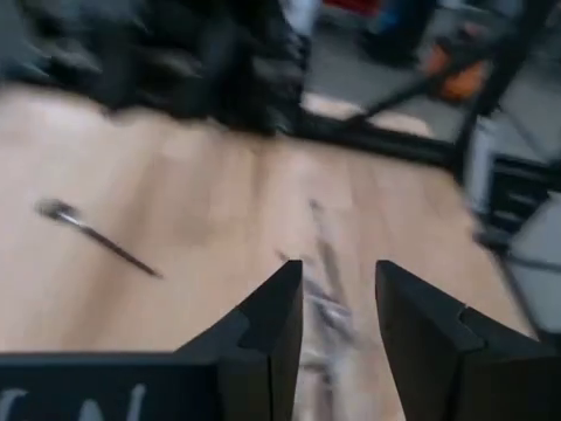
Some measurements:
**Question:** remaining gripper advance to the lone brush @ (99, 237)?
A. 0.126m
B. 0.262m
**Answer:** B

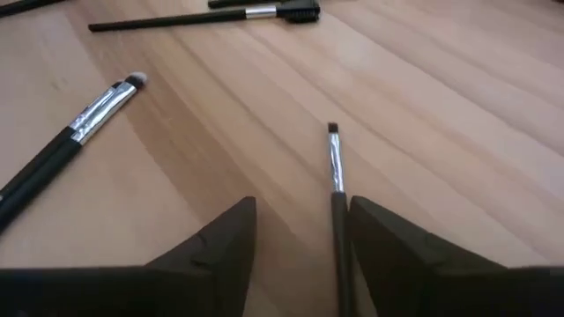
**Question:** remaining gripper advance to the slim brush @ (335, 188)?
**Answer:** 0.009m

